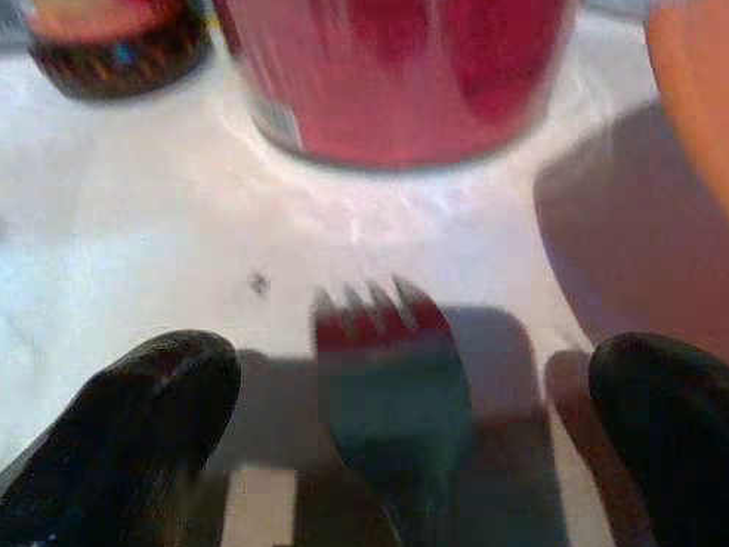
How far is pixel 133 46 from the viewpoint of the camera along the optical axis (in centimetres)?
20.7

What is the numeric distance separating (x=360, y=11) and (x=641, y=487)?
114 millimetres

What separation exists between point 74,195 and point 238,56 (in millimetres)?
65

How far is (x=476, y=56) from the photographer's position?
0.151 m

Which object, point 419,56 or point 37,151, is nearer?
point 419,56

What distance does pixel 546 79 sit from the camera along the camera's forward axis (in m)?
0.175

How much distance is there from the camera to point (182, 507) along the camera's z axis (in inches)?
3.26

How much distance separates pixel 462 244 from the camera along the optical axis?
0.156 m

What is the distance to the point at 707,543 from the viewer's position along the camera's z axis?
69 millimetres

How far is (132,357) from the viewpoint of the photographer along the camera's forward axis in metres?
0.085

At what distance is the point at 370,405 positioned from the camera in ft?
0.342

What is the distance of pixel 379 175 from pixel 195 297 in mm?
65

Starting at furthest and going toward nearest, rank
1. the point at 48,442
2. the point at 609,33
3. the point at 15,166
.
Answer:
the point at 609,33 → the point at 15,166 → the point at 48,442

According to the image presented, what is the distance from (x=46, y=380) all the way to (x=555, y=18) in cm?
15.0

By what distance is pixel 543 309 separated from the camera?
138 mm

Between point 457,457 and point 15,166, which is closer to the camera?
point 457,457

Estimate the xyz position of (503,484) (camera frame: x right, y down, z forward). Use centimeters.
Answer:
(2.6, 3.9, 10.9)

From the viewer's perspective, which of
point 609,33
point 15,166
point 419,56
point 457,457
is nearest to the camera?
point 457,457

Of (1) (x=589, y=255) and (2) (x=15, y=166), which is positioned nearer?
(1) (x=589, y=255)

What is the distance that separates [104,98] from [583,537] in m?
0.205

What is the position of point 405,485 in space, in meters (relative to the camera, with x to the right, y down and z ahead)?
(0.007, 0.035, 0.097)

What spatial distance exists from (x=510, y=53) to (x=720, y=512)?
0.393 feet

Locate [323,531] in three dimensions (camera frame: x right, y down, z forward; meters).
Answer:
(-0.007, 0.046, 0.105)
